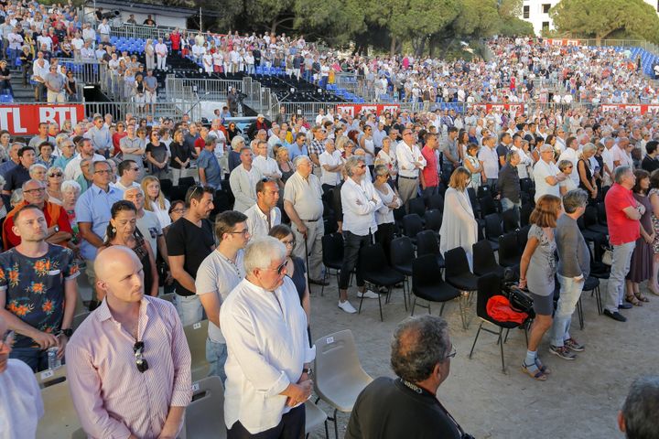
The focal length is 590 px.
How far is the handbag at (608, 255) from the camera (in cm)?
733.2
